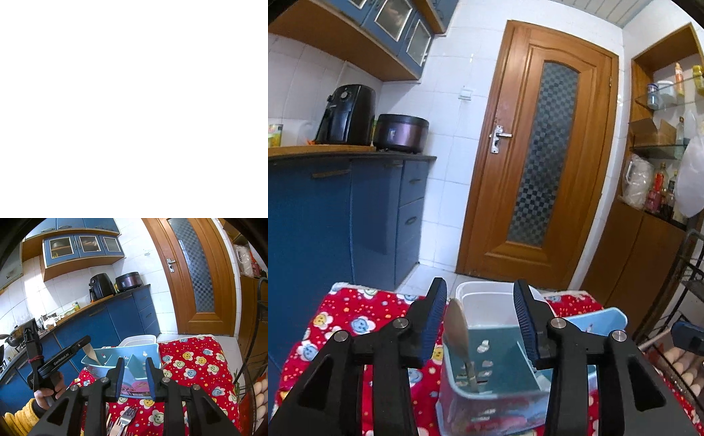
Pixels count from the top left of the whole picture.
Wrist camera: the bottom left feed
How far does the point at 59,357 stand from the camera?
13.9 centimetres

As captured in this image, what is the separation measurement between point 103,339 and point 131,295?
21.56 inches

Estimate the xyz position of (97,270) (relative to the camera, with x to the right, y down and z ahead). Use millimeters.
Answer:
(-527, -918, 1197)

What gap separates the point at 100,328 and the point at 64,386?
646mm

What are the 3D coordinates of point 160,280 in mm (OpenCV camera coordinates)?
(338, -698, 1159)

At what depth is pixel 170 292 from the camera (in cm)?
115.6

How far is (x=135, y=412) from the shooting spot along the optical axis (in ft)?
0.633

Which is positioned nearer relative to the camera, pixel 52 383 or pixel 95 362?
pixel 52 383

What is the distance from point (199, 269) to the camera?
0.799m

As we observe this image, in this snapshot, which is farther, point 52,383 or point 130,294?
point 130,294

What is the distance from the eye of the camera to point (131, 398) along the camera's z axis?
23.7 centimetres

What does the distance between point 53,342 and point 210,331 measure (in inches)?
63.98

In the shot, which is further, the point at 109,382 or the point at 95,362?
the point at 95,362

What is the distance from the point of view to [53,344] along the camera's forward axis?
500 millimetres

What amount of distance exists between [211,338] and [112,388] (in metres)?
0.406

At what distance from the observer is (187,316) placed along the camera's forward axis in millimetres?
1197

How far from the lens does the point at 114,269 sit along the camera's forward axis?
4.646ft
